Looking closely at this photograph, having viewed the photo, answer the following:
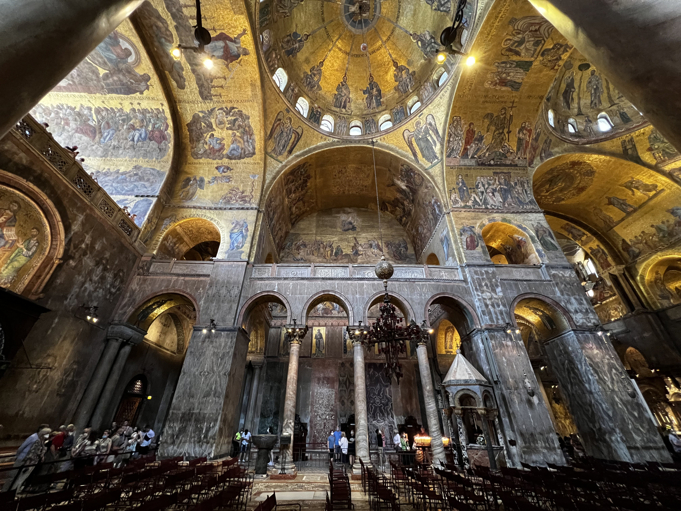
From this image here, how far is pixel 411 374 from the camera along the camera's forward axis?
14672 mm

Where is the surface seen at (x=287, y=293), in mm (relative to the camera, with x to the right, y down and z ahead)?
(-2139, 1536, 11805)

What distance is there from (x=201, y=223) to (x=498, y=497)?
45.9 ft

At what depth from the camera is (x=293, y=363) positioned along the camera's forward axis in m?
10.6

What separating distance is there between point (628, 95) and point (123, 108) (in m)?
15.8

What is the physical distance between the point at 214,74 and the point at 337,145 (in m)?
6.25

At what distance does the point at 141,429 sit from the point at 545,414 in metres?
16.0

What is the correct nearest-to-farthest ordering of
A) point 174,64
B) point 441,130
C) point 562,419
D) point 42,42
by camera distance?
1. point 42,42
2. point 174,64
3. point 441,130
4. point 562,419

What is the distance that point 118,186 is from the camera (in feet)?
40.5

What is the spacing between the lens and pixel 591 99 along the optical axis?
45.6 ft

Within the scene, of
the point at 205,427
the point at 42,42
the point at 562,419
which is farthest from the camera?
the point at 562,419

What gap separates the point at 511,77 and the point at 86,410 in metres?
19.5

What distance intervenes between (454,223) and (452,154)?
139 inches

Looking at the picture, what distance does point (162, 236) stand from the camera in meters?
12.6

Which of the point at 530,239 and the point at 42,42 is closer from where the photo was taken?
the point at 42,42

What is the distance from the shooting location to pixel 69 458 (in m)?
5.71

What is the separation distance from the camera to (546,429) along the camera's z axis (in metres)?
9.27

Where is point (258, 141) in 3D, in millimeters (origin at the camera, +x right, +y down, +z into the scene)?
(-3938, -5453, 13867)

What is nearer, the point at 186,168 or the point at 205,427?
the point at 205,427

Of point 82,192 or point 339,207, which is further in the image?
point 339,207

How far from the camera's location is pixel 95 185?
376 inches

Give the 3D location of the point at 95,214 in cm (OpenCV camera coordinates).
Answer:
(-807, -137, 955)

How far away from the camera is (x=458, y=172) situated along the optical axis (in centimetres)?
1422
